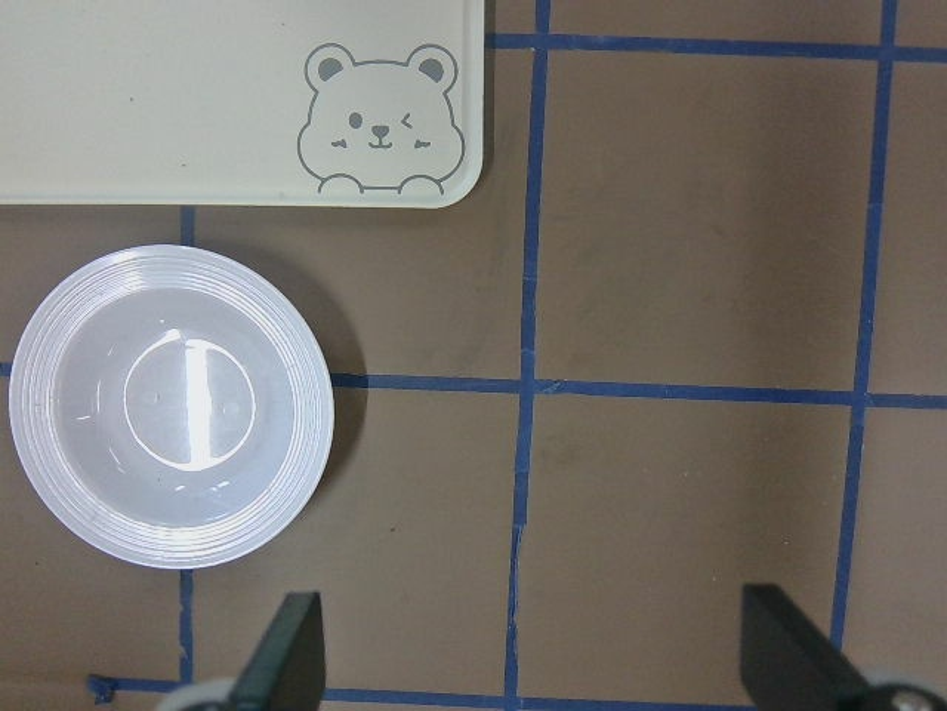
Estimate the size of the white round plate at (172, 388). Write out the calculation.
Actual span ~ 22.1 cm
Opposite edges: (171, 246), (171, 568)
Apparent span = 568 - 246 = 322 px
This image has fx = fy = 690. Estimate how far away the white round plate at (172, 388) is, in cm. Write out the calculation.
Distance = focal length * actual span / apparent span = 690 * 22.1 / 322 = 47.4 cm
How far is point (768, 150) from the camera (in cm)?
47.4
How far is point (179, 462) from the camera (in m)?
0.497
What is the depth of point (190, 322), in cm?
47.8
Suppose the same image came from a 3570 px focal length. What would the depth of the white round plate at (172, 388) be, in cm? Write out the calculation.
Distance = focal length * actual span / apparent span = 3570 * 22.1 / 322 = 245.0 cm
